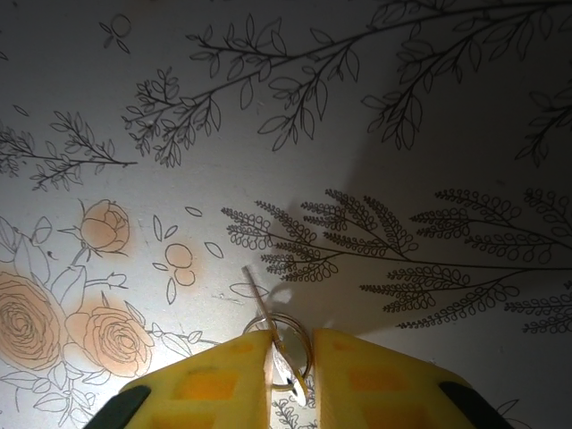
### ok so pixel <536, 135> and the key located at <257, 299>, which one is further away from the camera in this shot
the key located at <257, 299>

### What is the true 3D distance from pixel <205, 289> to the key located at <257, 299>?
1.6 cm

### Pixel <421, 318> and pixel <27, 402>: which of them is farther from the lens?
pixel <27, 402>

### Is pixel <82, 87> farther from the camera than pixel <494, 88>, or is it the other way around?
pixel <82, 87>

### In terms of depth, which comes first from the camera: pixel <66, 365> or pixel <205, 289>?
pixel <205, 289>

